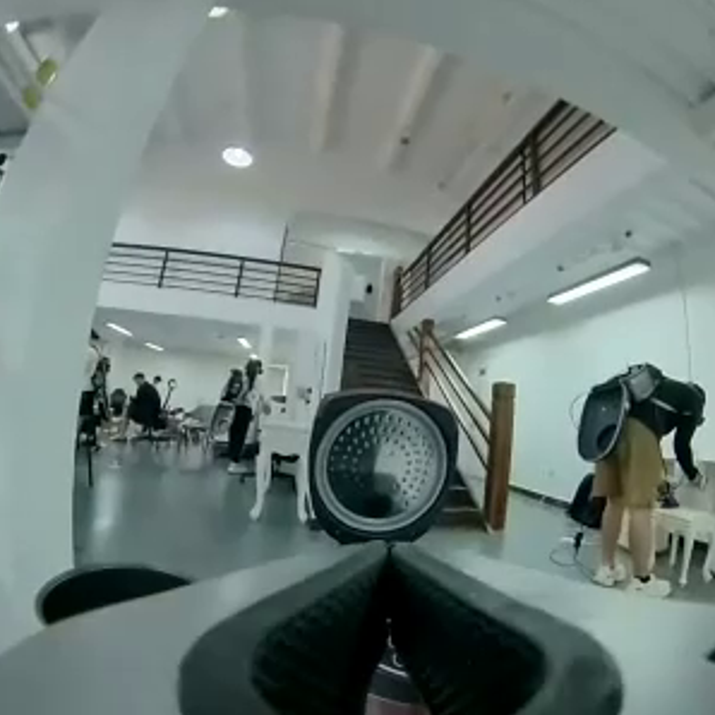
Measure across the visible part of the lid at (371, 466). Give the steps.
Real size ≈ 25.8 cm
Opposite edges: (308, 466), (454, 466)
Apparent size = 454 − 308 = 146 px
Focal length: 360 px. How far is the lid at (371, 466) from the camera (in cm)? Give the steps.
Depth = focal length × real size / apparent size = 360 × 25.8 / 146 = 63.6 cm
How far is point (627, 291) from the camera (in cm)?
312.1
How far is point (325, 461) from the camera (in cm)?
58.2
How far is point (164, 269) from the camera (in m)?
5.527
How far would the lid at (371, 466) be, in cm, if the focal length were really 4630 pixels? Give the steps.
Depth = focal length × real size / apparent size = 4630 × 25.8 / 146 = 818.2 cm
